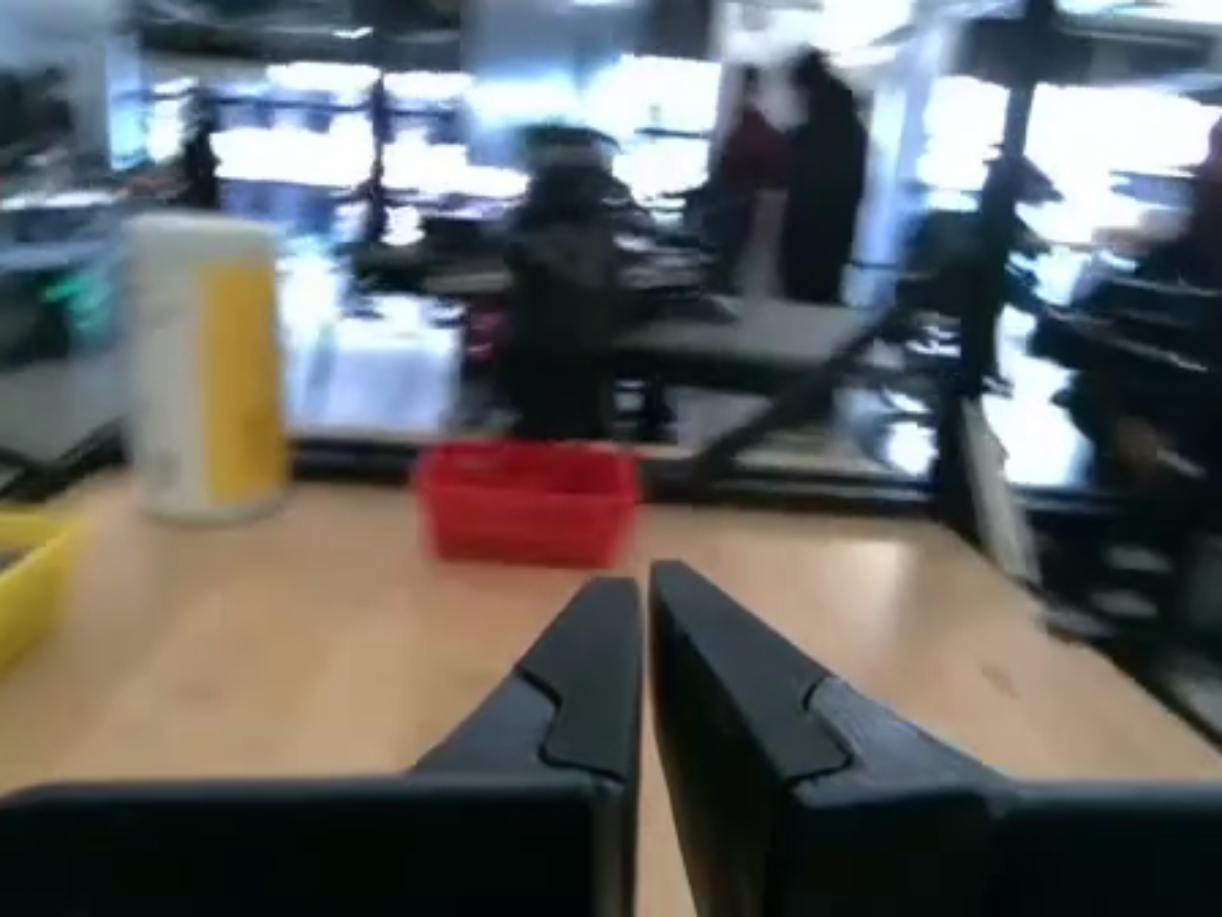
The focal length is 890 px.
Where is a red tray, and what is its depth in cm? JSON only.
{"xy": [532, 504], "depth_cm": 59.5}
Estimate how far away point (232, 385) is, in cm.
62.2
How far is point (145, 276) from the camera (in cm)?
59.4
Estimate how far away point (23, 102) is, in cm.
379.4
